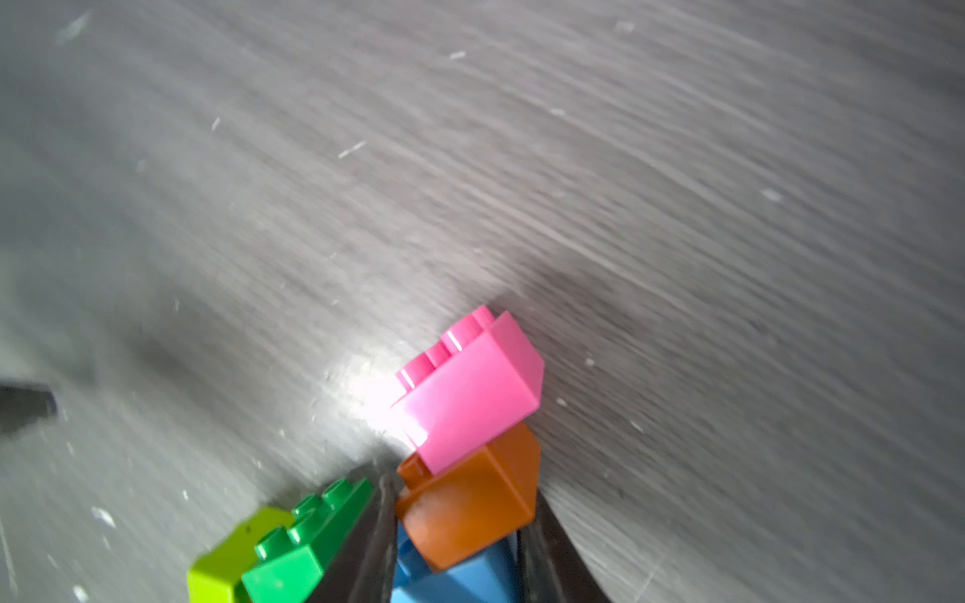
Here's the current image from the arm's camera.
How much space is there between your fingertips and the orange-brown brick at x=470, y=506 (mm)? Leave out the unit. 18
